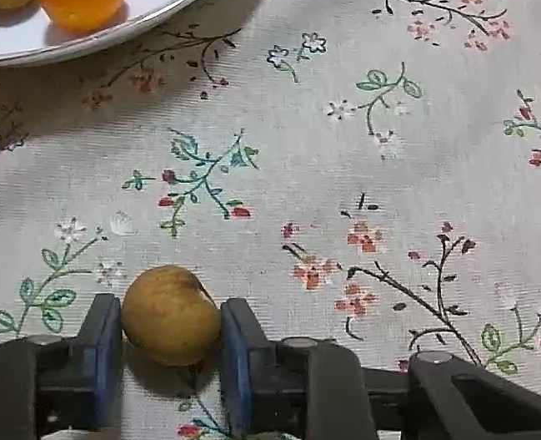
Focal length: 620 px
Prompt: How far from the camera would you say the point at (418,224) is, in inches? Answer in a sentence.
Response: The point at (418,224) appears at a camera distance of 7.5 inches.

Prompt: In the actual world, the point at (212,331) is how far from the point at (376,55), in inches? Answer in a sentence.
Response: The point at (212,331) and the point at (376,55) are 5.1 inches apart.

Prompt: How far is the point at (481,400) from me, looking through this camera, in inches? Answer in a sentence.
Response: The camera sees the point at (481,400) at a depth of 3.3 inches.

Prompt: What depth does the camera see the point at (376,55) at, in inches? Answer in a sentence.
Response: Relative to the camera, the point at (376,55) sits at a depth of 8.7 inches.

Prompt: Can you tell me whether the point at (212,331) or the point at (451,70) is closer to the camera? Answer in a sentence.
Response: Looking at the point at (212,331) and the point at (451,70), what sits nearer the lens is the point at (212,331).

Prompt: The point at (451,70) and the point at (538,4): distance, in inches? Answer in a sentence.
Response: The distance separating the point at (451,70) and the point at (538,4) is roughly 2.4 inches.

